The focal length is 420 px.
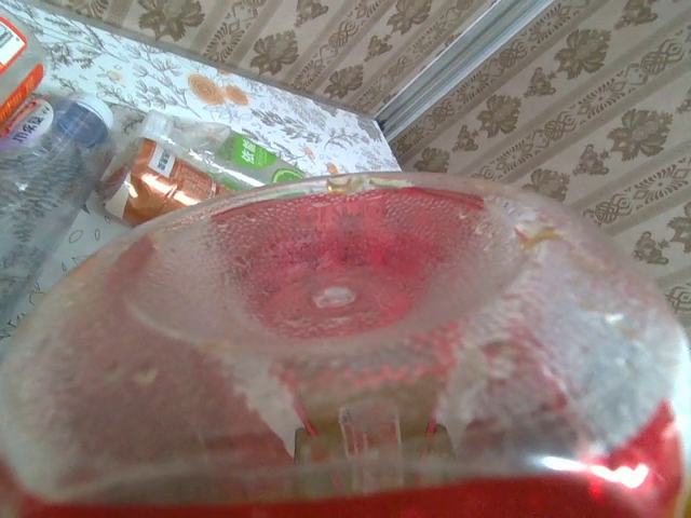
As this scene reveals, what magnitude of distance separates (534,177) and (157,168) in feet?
1.787

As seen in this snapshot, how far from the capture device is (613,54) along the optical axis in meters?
0.558

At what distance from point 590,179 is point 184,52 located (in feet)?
1.792

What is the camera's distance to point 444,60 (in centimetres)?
68.2

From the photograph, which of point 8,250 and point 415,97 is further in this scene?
point 415,97

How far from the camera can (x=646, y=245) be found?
1.786 ft

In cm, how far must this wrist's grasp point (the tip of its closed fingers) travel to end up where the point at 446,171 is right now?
67.6

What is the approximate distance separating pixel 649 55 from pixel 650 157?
129mm

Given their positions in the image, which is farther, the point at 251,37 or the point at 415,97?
the point at 415,97

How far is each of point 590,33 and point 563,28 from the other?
0.039 meters

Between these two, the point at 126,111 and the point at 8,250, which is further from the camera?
the point at 126,111

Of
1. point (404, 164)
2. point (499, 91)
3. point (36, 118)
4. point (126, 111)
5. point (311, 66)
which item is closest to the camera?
point (36, 118)

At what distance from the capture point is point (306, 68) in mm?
586

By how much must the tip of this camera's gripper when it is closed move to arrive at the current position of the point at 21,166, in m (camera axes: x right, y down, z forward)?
(-0.198, -0.090, 0.156)

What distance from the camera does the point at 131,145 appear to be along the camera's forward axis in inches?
10.97

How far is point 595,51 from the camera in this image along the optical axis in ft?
1.874

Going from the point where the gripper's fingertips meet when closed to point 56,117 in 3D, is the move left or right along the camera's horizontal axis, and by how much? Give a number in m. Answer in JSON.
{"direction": "left", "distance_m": 0.182}

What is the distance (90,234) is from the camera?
0.284 meters

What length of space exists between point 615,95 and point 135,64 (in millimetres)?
584

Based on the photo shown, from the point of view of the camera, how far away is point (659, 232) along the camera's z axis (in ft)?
1.757

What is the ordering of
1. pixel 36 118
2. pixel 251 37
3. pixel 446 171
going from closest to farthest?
1. pixel 36 118
2. pixel 251 37
3. pixel 446 171

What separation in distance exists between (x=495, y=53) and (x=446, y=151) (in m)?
0.166

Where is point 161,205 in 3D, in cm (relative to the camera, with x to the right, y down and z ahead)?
(-12.3, -3.5, 27.4)

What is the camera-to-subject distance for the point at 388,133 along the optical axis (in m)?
0.774

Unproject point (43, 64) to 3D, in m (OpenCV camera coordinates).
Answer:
(-0.195, -0.125, 0.266)

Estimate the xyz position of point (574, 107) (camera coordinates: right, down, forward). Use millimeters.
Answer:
(320, -216, 591)
